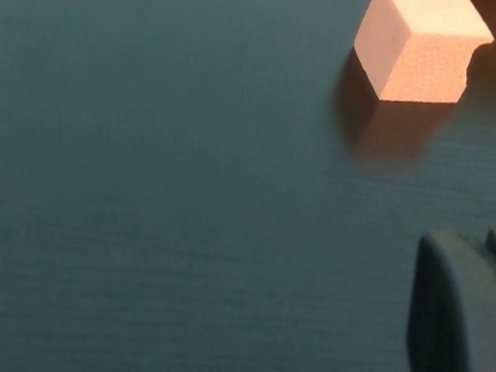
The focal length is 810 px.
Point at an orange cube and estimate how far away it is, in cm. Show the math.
Location: (422, 30)
Edges: (356, 38), (480, 44)
Apparent size = sqrt((480 - 356)^2 + (44 - 38)^2) = 124 px
True size ≈ 5.2 cm
Distance = focal length * true size / apparent size = 810 * 5.2 / 124 = 34.0 cm
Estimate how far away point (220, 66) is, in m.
0.336
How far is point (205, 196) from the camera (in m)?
0.281
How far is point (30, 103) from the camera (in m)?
0.300
